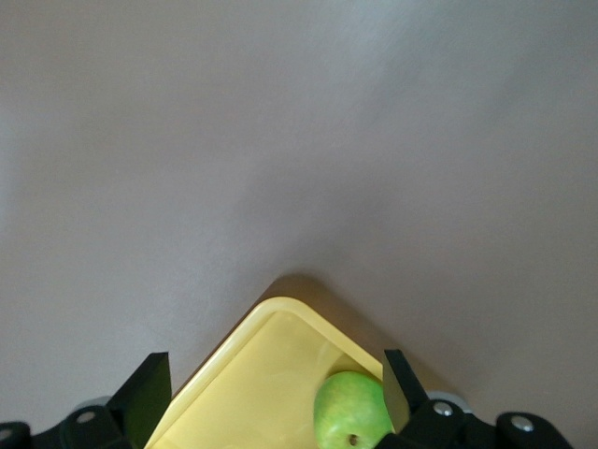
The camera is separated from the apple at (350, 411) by 32.8 cm.
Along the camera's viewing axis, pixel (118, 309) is 39.8 cm out.
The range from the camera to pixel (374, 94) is 31.4 cm.
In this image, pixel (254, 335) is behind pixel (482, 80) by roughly 8.5 cm.
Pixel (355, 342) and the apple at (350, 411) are 7.2 cm apart.
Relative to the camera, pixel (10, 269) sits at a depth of 39.6 cm.
